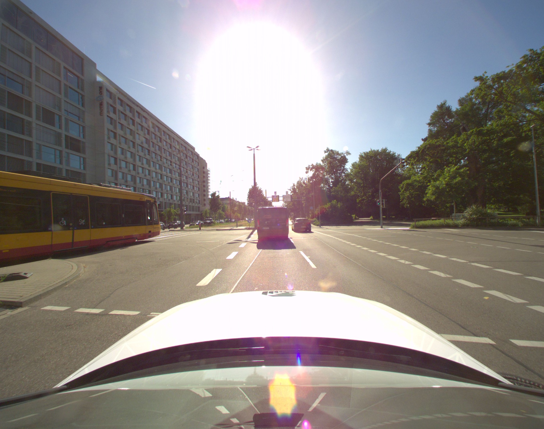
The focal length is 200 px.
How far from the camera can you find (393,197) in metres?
49.7

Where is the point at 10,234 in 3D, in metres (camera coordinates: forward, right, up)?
(6.90, -8.98, -0.72)

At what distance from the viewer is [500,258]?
6.44 metres

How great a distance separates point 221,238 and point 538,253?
49.4 ft

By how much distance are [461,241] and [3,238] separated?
1868 centimetres

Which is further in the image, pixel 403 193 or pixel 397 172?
pixel 397 172

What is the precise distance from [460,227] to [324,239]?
1470 cm

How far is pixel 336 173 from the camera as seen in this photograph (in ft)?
166

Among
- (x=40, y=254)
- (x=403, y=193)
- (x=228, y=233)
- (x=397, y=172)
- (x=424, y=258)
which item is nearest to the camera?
(x=424, y=258)

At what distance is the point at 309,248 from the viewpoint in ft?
31.7

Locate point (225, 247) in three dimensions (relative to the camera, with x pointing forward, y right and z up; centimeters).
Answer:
(1025, -254, -171)

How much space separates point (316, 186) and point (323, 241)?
38274 mm

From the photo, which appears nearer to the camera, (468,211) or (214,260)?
(214,260)

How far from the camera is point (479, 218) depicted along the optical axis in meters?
18.4

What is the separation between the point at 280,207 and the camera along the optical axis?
41.5 feet

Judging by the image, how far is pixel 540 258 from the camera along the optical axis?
634 cm

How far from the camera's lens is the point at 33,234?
757 cm

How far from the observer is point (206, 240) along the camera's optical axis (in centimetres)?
1327

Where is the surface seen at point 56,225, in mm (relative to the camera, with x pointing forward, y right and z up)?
(8294, -8936, -488)

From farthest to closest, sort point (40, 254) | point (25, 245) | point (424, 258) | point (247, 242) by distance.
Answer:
1. point (247, 242)
2. point (40, 254)
3. point (25, 245)
4. point (424, 258)

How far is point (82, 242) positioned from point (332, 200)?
1396 inches

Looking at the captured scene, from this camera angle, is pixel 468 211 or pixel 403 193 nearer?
pixel 468 211

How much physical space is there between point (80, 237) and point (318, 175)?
149 ft
